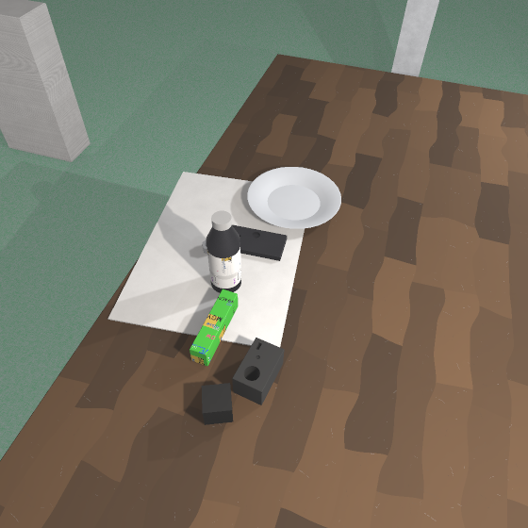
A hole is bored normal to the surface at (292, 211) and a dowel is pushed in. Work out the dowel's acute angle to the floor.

90°

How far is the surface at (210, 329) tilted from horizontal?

0°

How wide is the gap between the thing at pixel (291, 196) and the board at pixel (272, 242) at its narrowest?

13 millimetres

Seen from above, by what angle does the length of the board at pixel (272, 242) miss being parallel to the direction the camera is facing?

77°

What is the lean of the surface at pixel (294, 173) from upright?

66°

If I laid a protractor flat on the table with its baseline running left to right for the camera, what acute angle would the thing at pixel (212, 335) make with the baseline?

70°

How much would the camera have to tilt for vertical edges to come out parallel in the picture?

49°

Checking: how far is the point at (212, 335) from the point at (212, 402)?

107 millimetres

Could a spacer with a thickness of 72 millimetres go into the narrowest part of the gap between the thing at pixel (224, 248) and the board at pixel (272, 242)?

no

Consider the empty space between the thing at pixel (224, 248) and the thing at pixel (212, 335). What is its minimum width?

16 millimetres

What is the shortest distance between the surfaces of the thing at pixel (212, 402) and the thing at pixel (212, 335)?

49 millimetres

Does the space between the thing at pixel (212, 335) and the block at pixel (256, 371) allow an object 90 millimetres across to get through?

no

